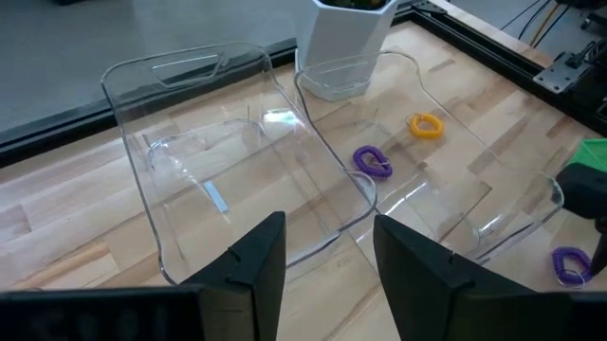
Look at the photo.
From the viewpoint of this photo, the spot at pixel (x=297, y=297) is 295 millimeters away.
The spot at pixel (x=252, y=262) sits 69 millimeters from the camera.
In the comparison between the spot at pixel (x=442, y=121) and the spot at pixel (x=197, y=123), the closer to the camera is the spot at pixel (x=197, y=123).
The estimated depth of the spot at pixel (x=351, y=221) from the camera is 355 millimeters.
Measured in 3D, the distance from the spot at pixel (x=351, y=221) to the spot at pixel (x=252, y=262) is 295 millimeters.
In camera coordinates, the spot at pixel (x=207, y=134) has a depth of 399 millimeters.
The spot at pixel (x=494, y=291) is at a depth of 58 millimeters.
